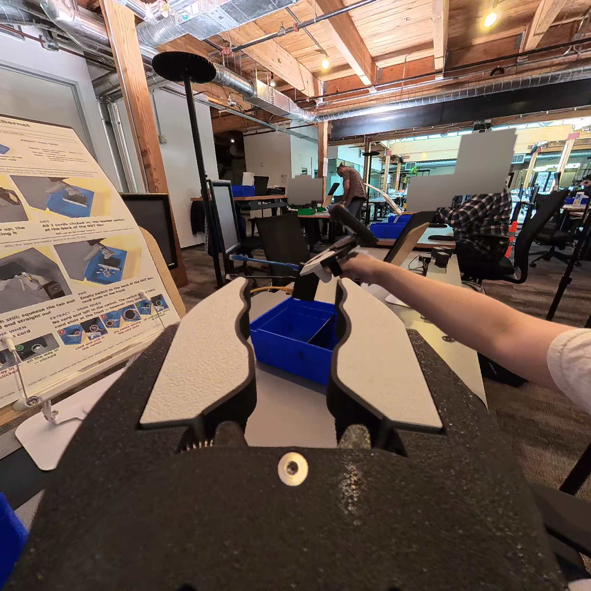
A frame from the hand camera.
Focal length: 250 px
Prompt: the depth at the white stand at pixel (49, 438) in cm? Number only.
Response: 42.4

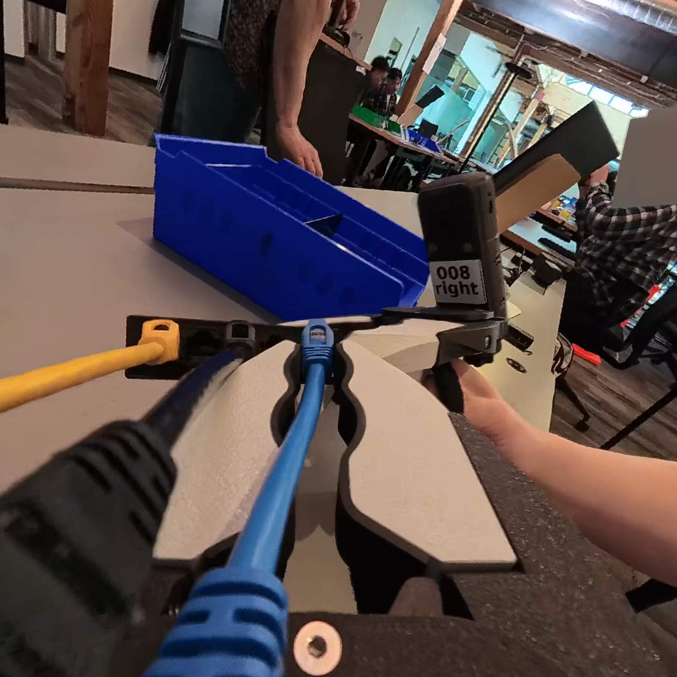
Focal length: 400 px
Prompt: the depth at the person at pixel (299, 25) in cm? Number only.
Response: 99.1

